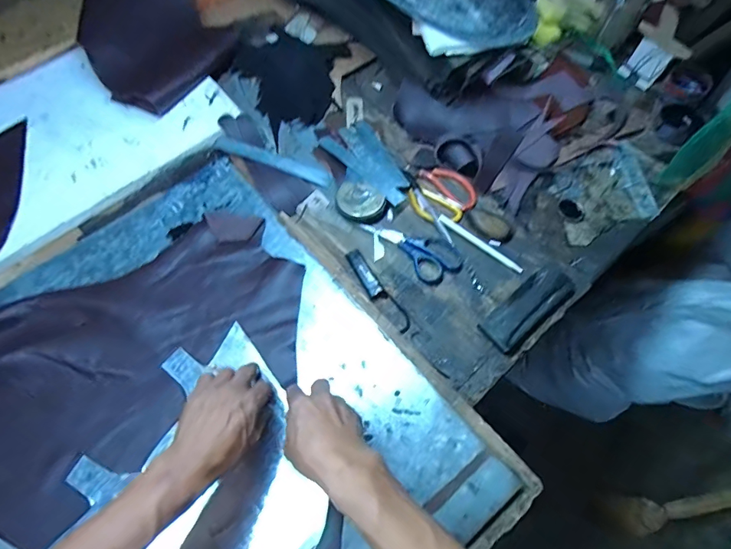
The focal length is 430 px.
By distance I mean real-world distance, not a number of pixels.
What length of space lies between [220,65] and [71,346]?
0.52 m

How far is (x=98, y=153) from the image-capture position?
67.9 cm

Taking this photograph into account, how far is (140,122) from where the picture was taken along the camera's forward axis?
701mm

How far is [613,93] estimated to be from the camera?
0.80 meters

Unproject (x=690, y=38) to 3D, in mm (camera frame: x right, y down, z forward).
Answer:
(664, -482, 881)

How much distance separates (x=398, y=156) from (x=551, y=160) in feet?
0.87

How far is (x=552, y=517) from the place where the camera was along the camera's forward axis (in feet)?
3.76

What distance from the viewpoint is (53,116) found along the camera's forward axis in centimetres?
71.6

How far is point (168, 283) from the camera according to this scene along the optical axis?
601mm

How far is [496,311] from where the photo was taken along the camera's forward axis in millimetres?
598

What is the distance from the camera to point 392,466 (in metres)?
0.49

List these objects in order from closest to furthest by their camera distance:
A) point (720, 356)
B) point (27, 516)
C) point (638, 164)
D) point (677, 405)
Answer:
1. point (27, 516)
2. point (638, 164)
3. point (720, 356)
4. point (677, 405)

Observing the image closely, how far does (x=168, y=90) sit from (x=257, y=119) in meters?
0.14

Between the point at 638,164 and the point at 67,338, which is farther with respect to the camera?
the point at 638,164

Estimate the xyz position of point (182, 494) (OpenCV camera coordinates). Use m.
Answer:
(-0.163, 0.196, 0.383)

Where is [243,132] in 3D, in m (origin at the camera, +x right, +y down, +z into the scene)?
(-0.203, -0.236, 0.714)

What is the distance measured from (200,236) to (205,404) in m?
0.28

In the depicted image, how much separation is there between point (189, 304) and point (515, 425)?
3.623ft

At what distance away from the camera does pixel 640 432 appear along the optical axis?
1246 mm

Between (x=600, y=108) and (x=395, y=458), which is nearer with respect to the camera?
(x=395, y=458)

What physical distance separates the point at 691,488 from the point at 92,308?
1579 millimetres

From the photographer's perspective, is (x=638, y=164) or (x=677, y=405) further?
(x=677, y=405)

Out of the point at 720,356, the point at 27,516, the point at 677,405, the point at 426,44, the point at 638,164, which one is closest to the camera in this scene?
the point at 27,516
